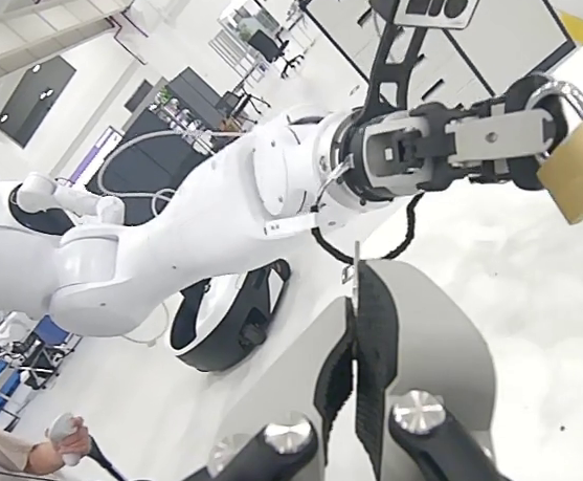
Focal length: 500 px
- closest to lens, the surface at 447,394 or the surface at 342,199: the surface at 447,394
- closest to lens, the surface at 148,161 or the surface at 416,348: the surface at 416,348
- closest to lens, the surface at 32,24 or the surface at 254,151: the surface at 254,151
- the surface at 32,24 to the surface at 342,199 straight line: 685 centimeters
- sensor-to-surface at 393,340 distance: 10 centimeters
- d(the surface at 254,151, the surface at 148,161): 322 centimeters
